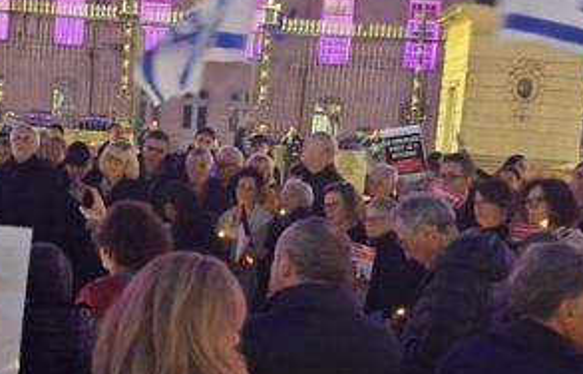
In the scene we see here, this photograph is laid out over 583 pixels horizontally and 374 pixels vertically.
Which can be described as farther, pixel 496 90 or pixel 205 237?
pixel 496 90

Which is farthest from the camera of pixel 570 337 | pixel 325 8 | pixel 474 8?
pixel 325 8

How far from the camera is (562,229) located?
6.76 meters

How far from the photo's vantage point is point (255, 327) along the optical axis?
13.2 feet

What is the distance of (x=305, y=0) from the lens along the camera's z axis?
1802 inches

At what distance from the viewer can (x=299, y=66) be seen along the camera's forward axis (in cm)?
4143

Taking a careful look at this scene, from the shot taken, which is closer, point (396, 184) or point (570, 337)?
point (570, 337)

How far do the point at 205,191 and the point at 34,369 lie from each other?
5936 mm

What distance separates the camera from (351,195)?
7.79 meters

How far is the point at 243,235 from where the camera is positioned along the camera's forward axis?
29.3 feet

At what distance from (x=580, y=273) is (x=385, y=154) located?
879 centimetres

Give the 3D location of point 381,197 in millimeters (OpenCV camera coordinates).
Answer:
(689, 87, 8780)

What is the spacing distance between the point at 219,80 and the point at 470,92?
23269 mm

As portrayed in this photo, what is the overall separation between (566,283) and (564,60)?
43.2ft

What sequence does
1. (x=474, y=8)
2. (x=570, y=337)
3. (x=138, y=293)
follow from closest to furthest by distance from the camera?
(x=138, y=293) → (x=570, y=337) → (x=474, y=8)

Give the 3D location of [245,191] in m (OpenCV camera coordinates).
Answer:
(-0.39, 0.04, 9.46)

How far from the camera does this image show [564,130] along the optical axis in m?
16.4

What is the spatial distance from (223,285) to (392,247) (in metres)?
4.60

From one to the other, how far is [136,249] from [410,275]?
2.64 meters

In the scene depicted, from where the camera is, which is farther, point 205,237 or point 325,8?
point 325,8

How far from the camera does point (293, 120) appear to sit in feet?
128

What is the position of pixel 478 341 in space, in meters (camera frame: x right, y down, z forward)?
(0.64, 0.53, 3.88)

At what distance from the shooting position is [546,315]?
3760 millimetres
